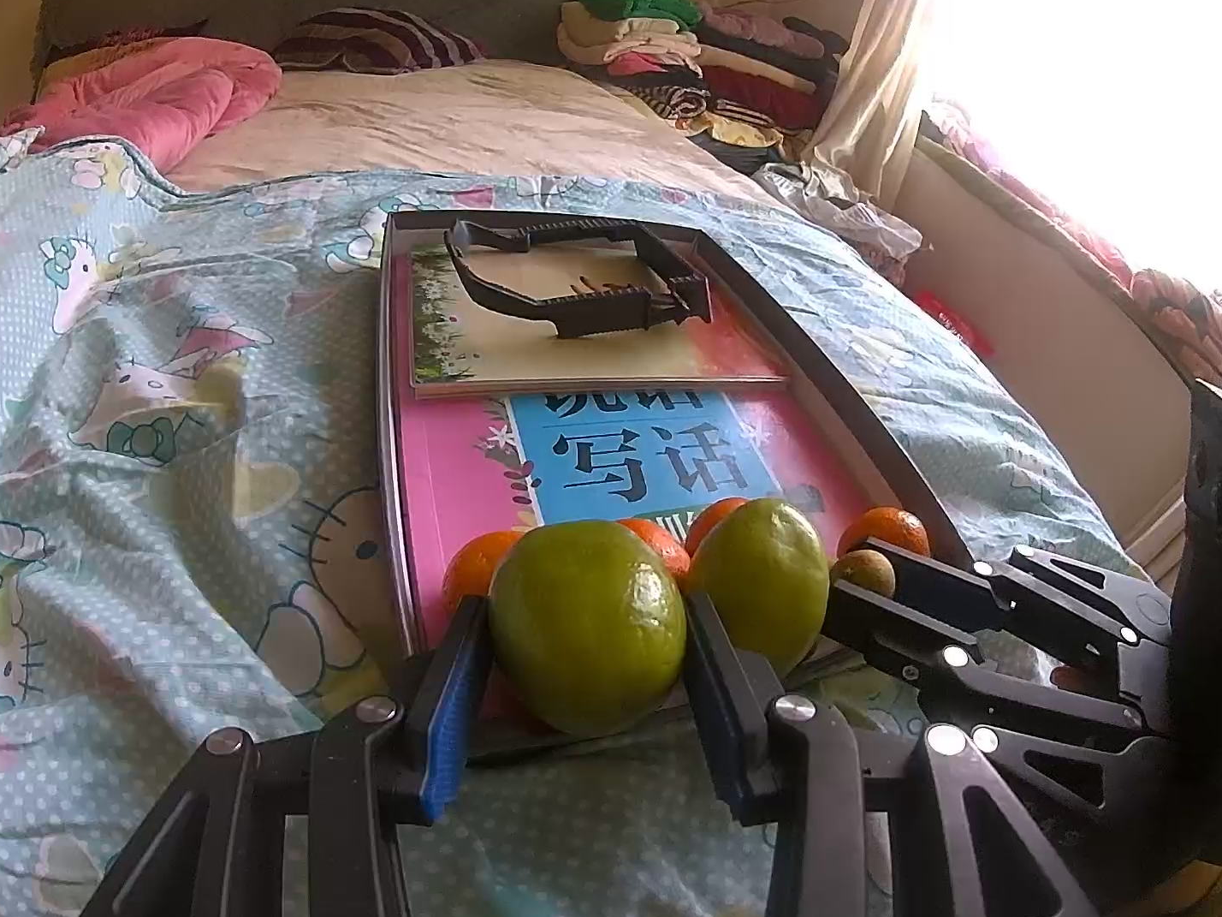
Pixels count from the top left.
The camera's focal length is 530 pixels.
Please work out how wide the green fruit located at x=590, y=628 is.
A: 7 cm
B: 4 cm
B
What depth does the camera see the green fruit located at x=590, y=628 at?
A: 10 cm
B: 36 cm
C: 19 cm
A
